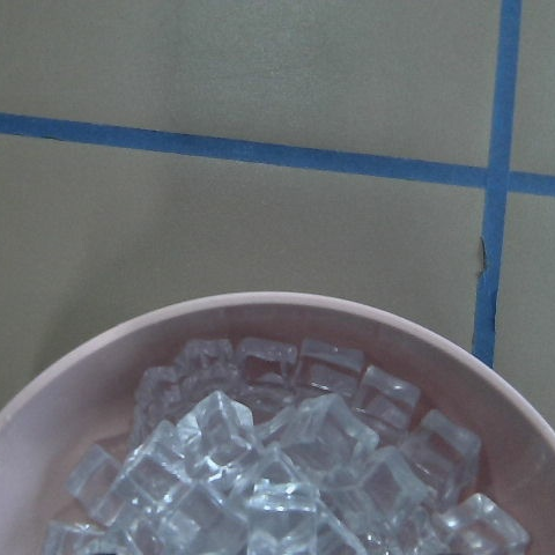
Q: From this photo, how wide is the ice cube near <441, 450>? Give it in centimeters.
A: Measured across, the ice cube near <441, 450> comes to 2.7 cm.
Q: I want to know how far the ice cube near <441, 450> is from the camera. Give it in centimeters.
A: The ice cube near <441, 450> lies at roughly 19.1 cm from the camera.
